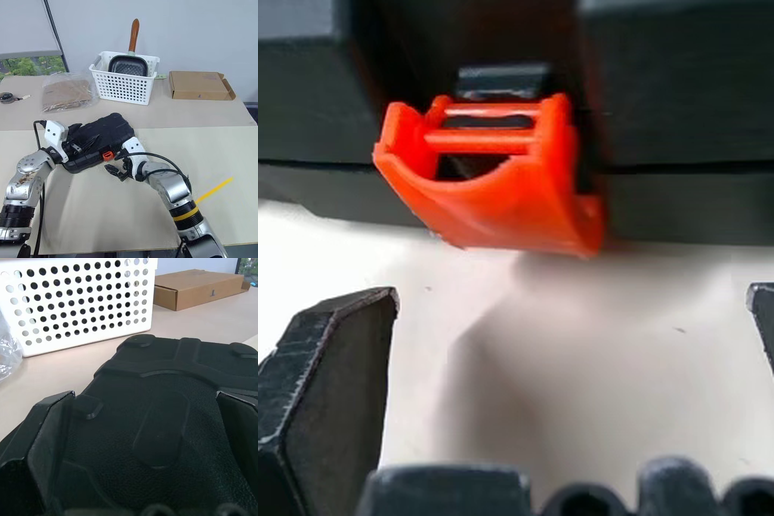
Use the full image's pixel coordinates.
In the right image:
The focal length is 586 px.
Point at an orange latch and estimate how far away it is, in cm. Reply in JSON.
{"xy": [490, 176], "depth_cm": 7.8}
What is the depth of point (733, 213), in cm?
9.8
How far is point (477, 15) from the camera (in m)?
0.078
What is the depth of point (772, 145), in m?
0.080
